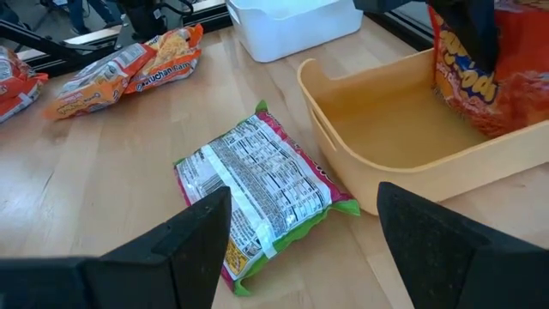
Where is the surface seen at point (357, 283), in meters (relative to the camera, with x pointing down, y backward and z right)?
(0.086, -0.183, 0.055)

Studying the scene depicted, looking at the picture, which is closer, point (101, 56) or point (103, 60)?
point (103, 60)

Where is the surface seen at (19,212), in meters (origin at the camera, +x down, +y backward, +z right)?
(0.061, -0.286, -0.264)

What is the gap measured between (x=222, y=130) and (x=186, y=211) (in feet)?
0.807

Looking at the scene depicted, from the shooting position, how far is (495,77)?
0.705ft

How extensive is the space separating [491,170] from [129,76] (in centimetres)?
41.3

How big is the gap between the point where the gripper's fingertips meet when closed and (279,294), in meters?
0.109

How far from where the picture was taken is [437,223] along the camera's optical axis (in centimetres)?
7.1

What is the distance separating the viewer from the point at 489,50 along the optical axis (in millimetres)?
203

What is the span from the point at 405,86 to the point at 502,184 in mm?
126

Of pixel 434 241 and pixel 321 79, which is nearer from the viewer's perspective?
pixel 434 241

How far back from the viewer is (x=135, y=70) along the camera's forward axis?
387mm

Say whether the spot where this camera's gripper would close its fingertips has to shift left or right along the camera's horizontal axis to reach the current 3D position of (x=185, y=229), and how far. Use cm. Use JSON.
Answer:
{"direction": "left", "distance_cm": 3.3}

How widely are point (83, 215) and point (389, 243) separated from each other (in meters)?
0.286

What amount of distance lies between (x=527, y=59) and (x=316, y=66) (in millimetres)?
151

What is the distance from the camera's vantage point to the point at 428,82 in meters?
0.290

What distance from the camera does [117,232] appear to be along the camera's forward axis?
24.8cm

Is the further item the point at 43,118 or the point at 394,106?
the point at 43,118

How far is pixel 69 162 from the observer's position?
0.329 meters

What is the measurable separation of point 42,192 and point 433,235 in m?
0.374

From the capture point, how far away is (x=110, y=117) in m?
0.383

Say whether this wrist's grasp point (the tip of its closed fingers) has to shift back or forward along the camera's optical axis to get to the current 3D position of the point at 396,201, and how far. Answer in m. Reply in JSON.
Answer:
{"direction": "back", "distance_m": 0.021}

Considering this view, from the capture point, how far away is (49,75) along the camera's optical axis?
494 mm

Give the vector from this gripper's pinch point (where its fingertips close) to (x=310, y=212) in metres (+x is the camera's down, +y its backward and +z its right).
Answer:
(0.024, -0.092, 0.016)

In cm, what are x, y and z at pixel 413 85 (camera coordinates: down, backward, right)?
(-7.2, -28.9, 14.7)

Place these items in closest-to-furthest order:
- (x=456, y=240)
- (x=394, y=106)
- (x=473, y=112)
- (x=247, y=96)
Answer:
(x=456, y=240)
(x=473, y=112)
(x=394, y=106)
(x=247, y=96)

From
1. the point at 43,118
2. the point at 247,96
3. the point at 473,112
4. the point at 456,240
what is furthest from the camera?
the point at 43,118
